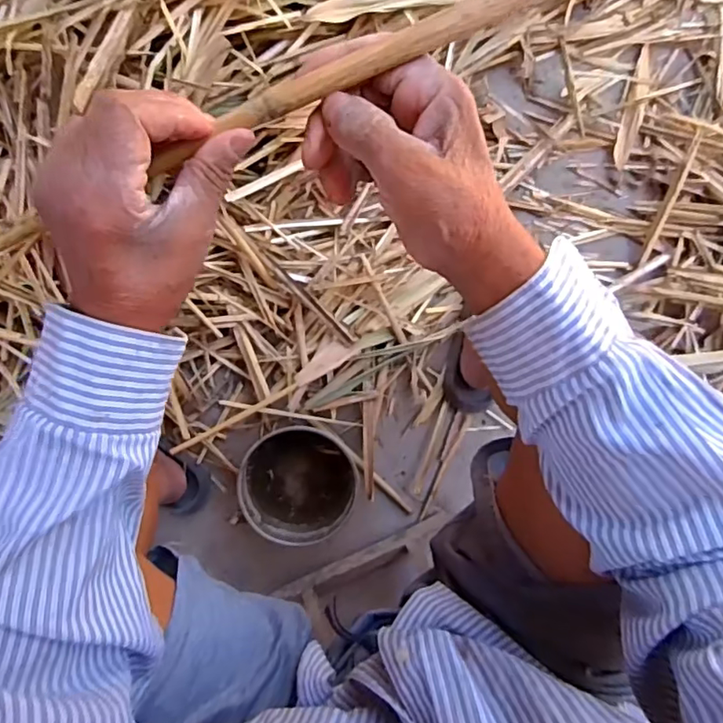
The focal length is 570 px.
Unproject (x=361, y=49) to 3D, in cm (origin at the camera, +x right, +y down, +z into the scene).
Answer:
(0.0, -14.9, 27.5)

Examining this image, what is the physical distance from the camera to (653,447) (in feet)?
1.01

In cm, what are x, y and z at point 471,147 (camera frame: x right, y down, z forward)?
(5.3, -10.5, 28.3)

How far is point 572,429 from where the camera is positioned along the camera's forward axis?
331 mm

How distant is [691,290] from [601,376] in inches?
26.05

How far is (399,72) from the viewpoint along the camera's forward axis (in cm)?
28.1

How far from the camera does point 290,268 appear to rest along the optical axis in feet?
2.60

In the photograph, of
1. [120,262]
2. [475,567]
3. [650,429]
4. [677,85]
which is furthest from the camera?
[677,85]

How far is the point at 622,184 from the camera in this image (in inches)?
34.62

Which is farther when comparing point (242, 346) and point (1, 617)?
point (242, 346)

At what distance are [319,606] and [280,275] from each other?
0.47 meters

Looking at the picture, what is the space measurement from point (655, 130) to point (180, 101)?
2.701 feet

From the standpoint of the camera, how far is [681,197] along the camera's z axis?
0.87 meters

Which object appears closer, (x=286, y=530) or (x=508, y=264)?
(x=508, y=264)

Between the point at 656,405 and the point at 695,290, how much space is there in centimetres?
64.5

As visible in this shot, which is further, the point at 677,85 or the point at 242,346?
the point at 677,85

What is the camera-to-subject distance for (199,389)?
2.670 feet

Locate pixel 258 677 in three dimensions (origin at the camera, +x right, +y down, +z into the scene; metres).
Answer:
(-0.085, 0.261, 0.468)

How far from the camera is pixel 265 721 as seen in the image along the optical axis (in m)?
0.36

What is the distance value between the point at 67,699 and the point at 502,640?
0.997 feet

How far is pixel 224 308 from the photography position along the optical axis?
2.616 ft

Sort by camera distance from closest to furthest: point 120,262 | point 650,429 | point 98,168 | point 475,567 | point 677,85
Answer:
point 98,168, point 120,262, point 650,429, point 475,567, point 677,85

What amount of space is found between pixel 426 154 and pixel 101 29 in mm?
514
